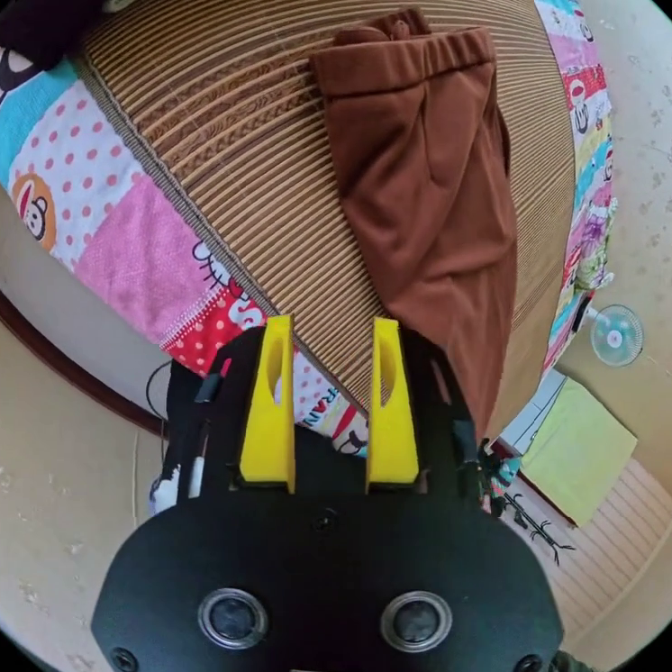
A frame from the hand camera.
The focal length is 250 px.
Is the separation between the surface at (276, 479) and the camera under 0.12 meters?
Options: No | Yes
Yes
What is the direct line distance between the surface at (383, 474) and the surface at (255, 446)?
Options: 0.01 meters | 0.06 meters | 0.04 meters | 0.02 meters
0.04 meters
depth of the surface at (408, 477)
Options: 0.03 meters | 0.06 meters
0.06 meters
